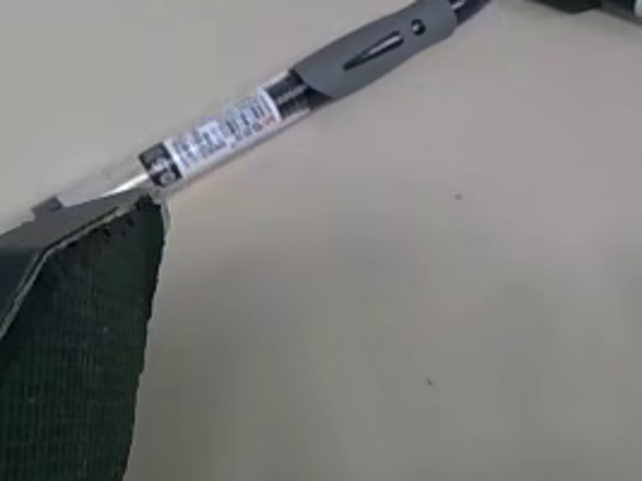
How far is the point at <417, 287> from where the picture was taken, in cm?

17.1 cm.

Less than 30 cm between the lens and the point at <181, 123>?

Yes.

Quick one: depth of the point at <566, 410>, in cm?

15.1 cm.

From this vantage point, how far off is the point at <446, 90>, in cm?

20.2 cm.

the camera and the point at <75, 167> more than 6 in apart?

Yes.

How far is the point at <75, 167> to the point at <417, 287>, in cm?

8.4 cm.

